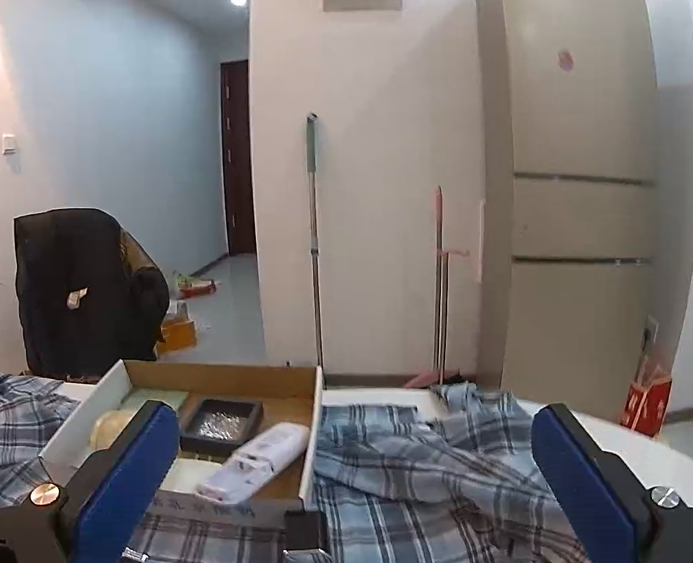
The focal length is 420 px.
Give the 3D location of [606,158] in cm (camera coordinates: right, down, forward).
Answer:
(76.9, -36.6, 103.9)

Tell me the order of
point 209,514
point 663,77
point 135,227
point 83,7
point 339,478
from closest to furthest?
point 209,514 → point 339,478 → point 663,77 → point 83,7 → point 135,227

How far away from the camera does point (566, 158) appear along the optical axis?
3.490ft

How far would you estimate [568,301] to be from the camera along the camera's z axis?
3.869ft

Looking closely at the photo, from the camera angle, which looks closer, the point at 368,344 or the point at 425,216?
the point at 425,216

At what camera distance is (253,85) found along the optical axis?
5.178 ft

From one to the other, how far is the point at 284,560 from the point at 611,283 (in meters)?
1.27

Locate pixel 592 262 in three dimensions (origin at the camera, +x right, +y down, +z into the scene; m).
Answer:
(0.753, -0.058, 1.133)

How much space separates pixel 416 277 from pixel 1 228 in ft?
6.47

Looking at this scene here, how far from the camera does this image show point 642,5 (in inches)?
34.05

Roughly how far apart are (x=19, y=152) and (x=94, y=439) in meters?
2.11

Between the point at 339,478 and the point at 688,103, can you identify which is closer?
the point at 339,478

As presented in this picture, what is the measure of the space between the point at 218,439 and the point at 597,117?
124.5 centimetres

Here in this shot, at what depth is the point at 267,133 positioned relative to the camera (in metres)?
1.63

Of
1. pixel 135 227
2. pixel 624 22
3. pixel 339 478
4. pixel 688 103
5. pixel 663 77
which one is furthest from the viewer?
pixel 135 227

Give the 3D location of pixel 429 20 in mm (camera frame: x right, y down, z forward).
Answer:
(328, -1041, 1423)

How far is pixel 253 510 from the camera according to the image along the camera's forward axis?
0.27m

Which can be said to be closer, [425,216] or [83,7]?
[425,216]

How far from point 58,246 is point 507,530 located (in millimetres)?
1597

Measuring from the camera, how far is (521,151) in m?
1.09

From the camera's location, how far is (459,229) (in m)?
1.62

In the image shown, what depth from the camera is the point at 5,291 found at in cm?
155.9

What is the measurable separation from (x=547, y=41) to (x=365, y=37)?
766 mm
